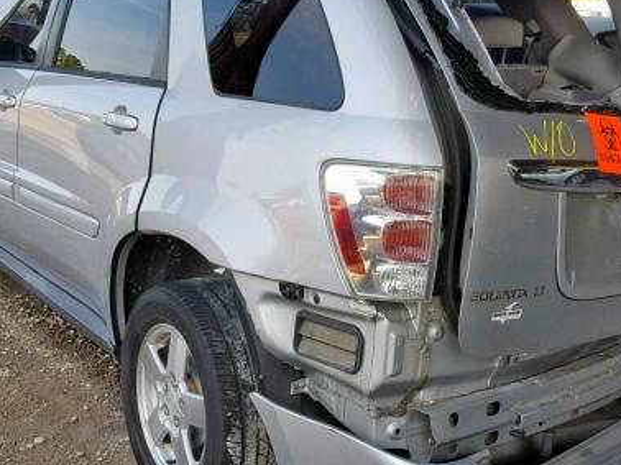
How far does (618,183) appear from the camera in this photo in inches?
95.9

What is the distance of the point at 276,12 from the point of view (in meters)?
2.54

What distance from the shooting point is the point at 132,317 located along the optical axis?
2864 mm

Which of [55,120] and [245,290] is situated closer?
[245,290]

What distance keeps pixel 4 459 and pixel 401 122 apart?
1947 millimetres

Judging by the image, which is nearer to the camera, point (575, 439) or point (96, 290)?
point (575, 439)

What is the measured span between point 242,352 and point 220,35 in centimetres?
91

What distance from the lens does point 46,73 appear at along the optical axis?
3551mm

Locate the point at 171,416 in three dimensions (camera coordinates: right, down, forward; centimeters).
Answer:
(-42, 56, 283)

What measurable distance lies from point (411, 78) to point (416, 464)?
0.89 meters

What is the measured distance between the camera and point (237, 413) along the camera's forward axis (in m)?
2.47

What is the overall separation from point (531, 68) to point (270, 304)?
128 centimetres

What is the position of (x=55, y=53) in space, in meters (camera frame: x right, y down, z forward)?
(-0.97, -0.68, 3.58)

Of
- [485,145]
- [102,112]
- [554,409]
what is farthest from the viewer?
[102,112]

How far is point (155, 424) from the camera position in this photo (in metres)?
2.91

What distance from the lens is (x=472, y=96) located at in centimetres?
218

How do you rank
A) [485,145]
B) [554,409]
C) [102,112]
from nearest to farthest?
1. [485,145]
2. [554,409]
3. [102,112]

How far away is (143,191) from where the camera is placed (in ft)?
9.24

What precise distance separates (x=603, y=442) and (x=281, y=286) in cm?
102

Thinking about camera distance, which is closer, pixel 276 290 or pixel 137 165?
pixel 276 290

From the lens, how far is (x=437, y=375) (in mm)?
2258

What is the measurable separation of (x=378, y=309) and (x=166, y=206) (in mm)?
793

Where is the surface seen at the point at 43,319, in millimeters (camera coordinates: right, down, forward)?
(-1291, 422, 4555)
